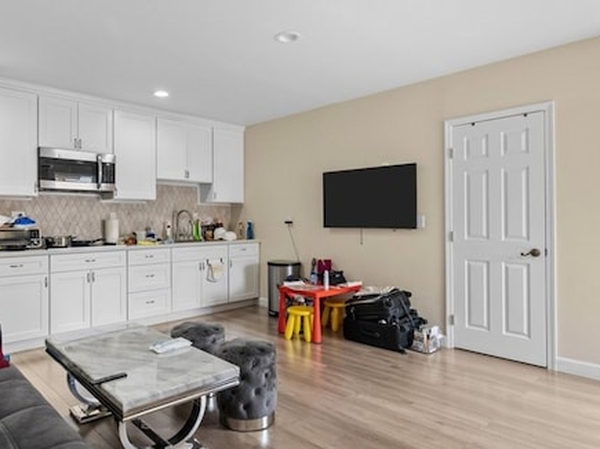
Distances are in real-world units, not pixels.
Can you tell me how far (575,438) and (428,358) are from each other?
4.52 feet

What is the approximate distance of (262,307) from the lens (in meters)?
5.79

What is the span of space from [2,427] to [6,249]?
8.92 ft

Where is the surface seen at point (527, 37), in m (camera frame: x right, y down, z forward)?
(1.66, -1.38, 3.33)

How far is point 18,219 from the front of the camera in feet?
12.9

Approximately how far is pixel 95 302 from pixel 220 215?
234 centimetres

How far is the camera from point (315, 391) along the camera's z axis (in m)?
3.05

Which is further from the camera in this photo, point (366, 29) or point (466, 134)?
point (466, 134)

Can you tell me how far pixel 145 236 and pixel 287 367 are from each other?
257 centimetres

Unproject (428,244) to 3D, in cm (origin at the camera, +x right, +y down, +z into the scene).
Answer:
(121, 19, 430)

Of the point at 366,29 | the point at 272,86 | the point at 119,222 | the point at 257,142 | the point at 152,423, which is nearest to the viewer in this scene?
the point at 152,423

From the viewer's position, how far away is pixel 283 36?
307cm

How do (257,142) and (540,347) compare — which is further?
(257,142)

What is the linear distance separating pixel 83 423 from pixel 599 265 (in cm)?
371

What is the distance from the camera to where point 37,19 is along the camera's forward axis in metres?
2.63

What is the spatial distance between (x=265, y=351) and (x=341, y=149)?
2954 mm

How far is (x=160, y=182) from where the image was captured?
17.7 feet

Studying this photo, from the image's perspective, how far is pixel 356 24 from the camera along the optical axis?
2.93 meters

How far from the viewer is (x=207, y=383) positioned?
2.02 meters

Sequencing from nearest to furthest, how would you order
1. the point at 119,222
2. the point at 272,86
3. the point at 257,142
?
the point at 272,86 < the point at 119,222 < the point at 257,142

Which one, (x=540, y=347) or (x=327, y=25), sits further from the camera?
(x=540, y=347)

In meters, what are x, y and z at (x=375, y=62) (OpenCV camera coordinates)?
(0.63, -1.38, 3.71)

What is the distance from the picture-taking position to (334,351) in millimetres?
3982
